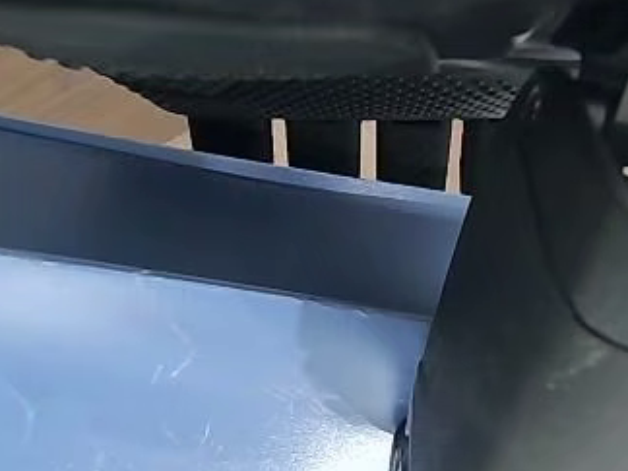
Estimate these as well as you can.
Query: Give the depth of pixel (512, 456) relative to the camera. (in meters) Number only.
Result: 0.075
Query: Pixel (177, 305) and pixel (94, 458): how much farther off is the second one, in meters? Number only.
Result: 0.026
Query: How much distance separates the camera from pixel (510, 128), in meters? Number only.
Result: 0.068
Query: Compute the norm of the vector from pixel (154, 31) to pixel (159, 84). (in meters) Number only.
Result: 0.026
